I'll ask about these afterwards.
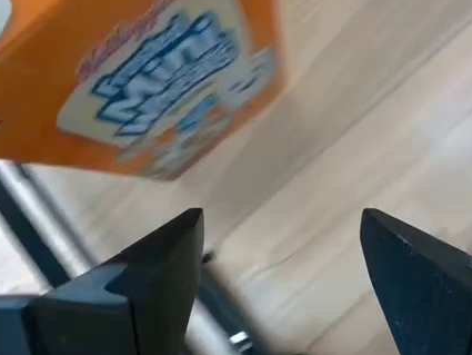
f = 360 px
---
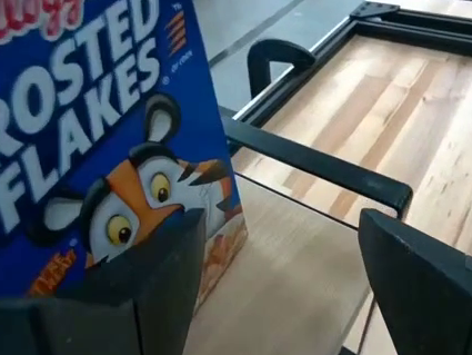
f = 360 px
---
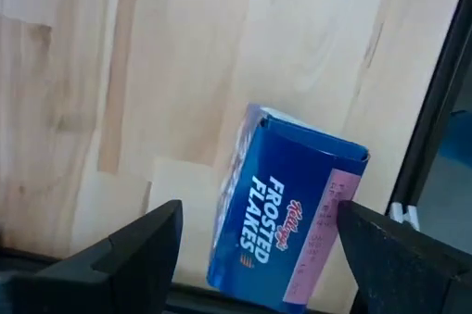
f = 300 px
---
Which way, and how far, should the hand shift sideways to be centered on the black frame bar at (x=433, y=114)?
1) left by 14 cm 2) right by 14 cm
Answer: 2
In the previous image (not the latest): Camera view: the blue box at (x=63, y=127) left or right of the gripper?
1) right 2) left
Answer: 2
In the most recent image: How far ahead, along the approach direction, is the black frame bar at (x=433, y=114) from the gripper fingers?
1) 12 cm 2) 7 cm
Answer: 1
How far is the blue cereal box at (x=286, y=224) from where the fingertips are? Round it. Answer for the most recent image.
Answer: 1 cm.
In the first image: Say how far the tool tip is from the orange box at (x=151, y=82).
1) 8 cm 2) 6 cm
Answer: 2
